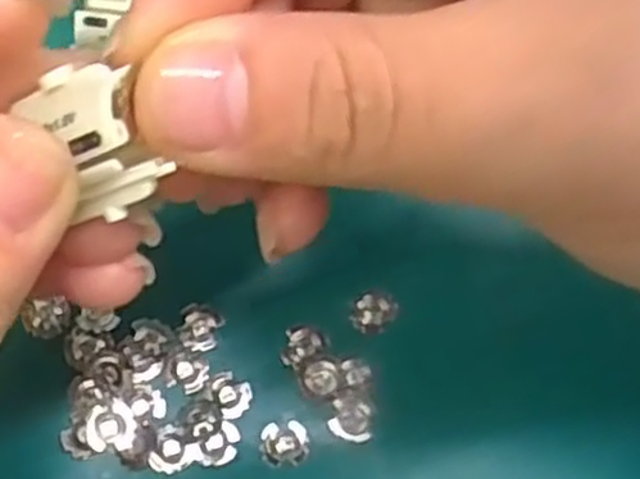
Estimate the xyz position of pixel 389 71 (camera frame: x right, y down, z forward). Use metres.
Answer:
(0.008, -0.020, 0.114)

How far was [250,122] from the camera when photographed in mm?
118

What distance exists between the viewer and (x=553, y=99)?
0.111 meters

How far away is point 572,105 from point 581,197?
1.1 centimetres

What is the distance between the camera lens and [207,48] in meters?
0.117

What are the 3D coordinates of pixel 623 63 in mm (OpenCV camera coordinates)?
(33, -19, 109)

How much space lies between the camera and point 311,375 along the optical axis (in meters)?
0.206

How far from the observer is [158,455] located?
197 millimetres

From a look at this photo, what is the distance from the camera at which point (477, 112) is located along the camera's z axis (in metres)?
0.112

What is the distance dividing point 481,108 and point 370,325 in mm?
108

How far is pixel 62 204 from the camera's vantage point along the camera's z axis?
118 mm

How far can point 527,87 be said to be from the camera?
0.364 ft

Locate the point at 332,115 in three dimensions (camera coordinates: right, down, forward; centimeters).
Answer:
(0.1, -1.5, 11.5)

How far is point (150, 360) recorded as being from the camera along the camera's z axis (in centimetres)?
20.4

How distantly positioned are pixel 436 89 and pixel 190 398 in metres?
0.113

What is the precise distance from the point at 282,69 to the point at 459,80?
21 millimetres
